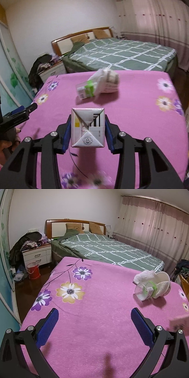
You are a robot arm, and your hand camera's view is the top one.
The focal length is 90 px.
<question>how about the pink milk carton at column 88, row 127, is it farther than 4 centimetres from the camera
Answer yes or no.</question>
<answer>yes</answer>
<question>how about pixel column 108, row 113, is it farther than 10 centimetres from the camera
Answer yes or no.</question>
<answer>yes</answer>
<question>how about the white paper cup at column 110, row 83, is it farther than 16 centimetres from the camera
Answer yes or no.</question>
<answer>yes</answer>
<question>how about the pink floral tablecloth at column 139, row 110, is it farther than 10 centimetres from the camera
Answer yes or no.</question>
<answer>yes</answer>
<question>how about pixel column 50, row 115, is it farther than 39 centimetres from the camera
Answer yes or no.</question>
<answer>no</answer>
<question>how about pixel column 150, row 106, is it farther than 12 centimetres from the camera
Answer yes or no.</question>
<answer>yes</answer>
